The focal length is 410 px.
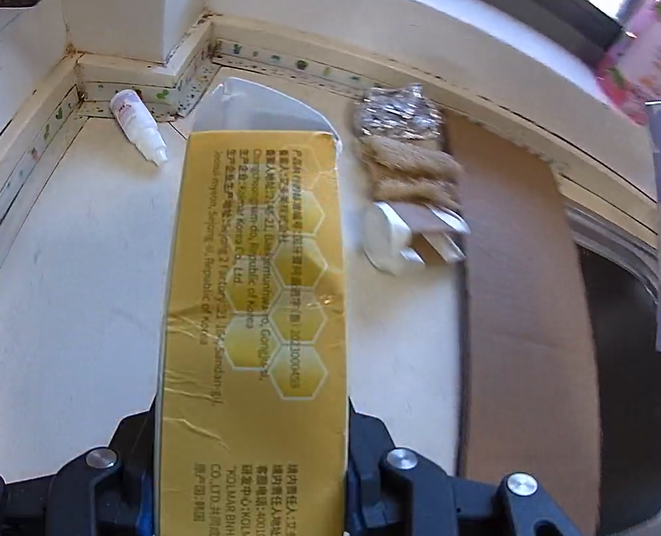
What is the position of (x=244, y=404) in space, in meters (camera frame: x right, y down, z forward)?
(-0.018, 0.029, 0.083)

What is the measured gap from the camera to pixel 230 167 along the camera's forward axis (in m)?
0.10

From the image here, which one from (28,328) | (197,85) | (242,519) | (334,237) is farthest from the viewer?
(197,85)

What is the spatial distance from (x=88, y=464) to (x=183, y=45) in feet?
1.29

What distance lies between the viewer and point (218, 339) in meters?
0.09

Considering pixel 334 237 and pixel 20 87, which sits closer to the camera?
pixel 334 237

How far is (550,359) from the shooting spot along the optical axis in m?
0.32

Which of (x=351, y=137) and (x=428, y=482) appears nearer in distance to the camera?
(x=428, y=482)

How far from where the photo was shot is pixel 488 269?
34.1 centimetres

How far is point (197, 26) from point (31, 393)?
387 millimetres

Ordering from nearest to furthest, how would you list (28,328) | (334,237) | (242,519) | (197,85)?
(242,519) → (334,237) → (28,328) → (197,85)

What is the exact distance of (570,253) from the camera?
383 millimetres

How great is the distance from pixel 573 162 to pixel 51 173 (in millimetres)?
616

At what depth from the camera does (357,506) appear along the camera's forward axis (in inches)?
2.99

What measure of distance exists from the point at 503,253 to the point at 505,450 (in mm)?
173

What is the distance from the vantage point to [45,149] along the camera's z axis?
294 millimetres

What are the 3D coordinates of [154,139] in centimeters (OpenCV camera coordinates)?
(-14.4, -11.0, 30.9)

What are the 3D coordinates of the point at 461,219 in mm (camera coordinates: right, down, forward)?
(118, -44, 353)

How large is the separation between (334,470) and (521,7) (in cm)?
61.9

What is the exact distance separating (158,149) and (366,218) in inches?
7.12

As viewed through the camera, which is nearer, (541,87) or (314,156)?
(314,156)

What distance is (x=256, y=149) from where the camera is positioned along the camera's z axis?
106 millimetres

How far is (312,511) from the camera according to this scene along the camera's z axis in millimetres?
78
